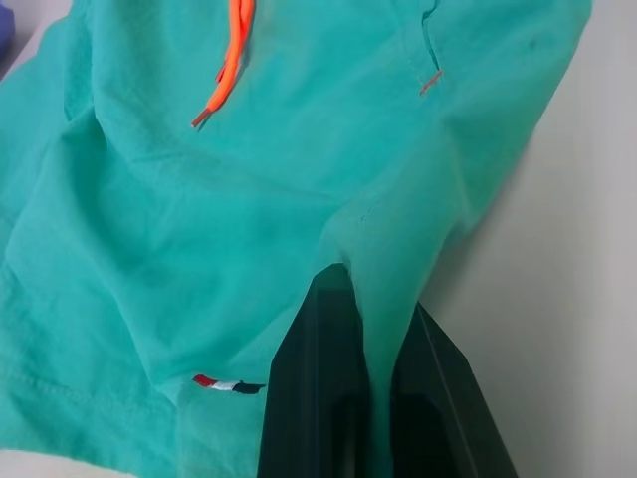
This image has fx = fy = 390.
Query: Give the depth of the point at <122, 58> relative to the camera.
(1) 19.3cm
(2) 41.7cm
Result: 1
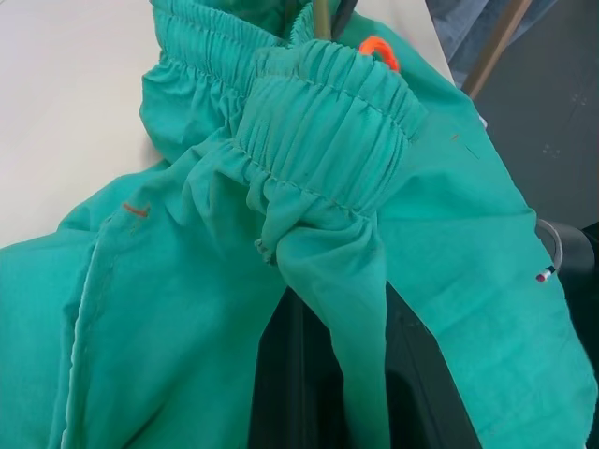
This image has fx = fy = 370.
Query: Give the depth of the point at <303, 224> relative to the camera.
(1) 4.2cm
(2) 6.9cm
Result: 2
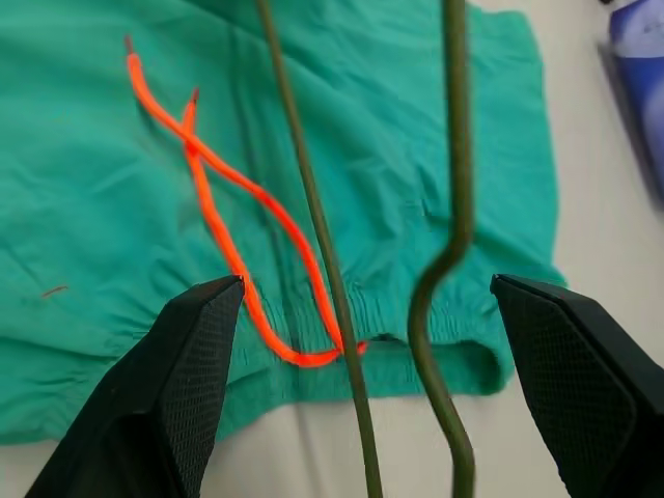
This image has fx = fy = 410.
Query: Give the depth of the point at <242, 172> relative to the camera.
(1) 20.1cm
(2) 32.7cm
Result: 1
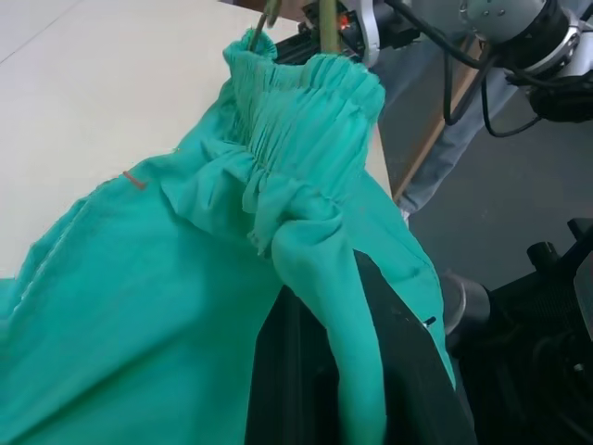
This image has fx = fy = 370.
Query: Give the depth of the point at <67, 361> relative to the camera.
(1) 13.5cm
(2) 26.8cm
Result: 1
